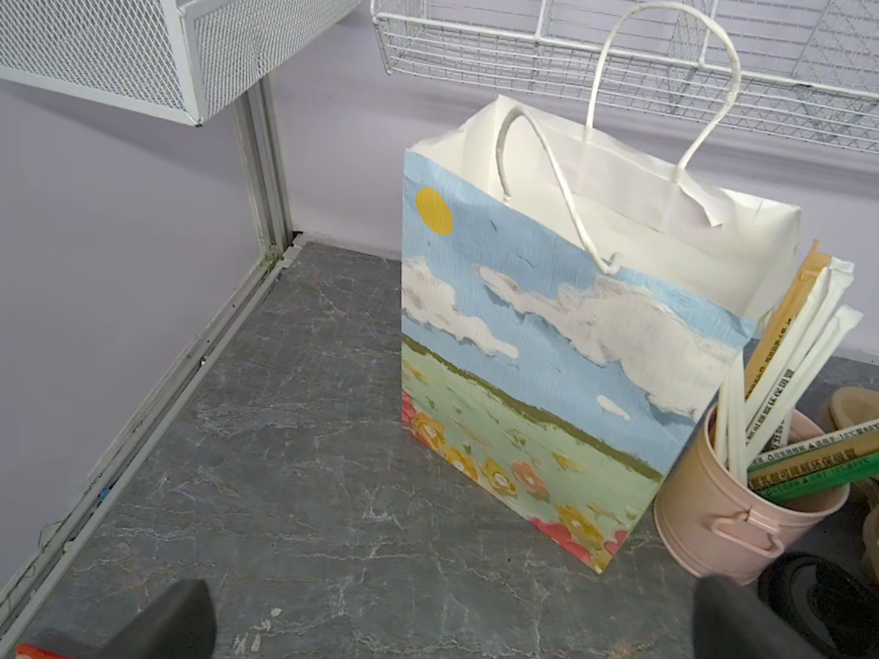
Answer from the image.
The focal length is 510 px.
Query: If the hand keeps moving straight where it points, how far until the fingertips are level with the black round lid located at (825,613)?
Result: 7.5 in more.
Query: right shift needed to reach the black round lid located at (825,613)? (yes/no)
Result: yes
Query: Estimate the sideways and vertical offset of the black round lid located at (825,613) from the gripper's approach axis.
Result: You'd move 11.6 in to the right and 10.7 in down.
